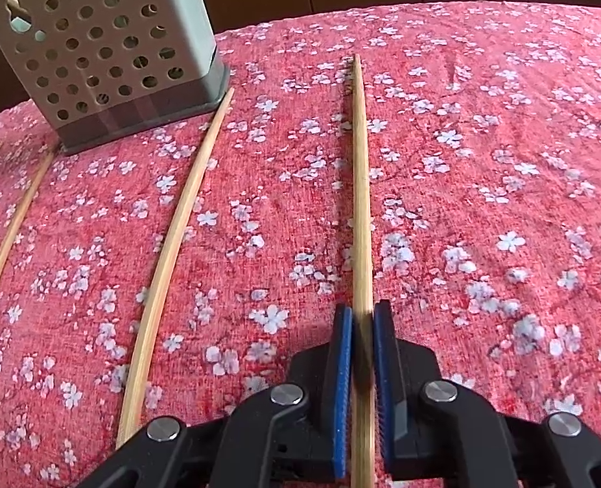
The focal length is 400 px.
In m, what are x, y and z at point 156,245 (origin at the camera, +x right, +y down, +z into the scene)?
(-0.066, 0.002, 0.174)

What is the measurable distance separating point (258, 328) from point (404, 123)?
12.2 centimetres

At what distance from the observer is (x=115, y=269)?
0.564 ft

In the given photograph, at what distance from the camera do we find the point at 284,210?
6.65 inches

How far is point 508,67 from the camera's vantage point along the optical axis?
20.3 cm

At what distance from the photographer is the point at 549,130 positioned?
6.49 inches

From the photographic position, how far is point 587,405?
0.093 m

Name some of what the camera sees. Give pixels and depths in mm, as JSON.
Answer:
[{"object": "holder", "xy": [105, 54], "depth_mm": 195}]

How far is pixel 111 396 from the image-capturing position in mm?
134

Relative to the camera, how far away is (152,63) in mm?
205

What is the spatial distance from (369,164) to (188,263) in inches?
3.53

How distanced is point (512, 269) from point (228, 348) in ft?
0.341

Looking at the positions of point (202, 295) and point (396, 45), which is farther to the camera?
point (396, 45)

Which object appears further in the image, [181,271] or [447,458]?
[181,271]

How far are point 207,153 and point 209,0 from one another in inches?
48.10

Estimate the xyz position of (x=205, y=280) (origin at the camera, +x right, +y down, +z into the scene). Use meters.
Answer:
(-0.038, 0.015, 0.156)

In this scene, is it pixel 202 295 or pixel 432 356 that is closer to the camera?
pixel 432 356

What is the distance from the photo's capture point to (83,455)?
12.1cm
